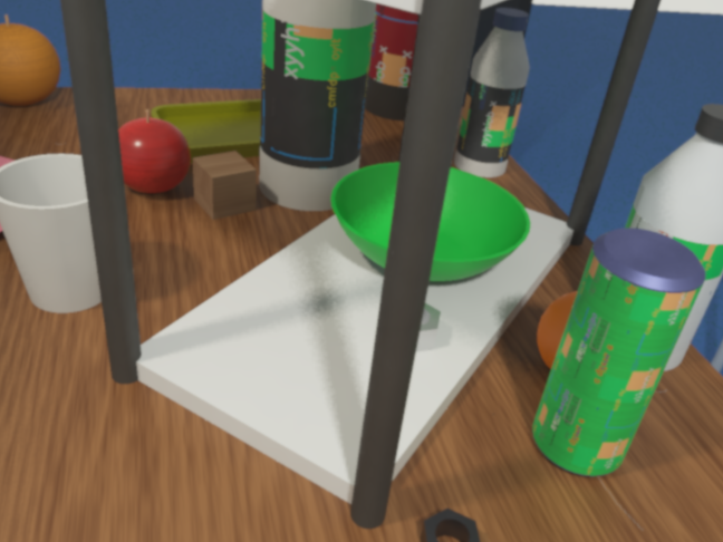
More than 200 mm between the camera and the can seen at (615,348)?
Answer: Yes
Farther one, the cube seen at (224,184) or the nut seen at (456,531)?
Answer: cube
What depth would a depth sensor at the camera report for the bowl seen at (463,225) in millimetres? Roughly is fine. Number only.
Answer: 556
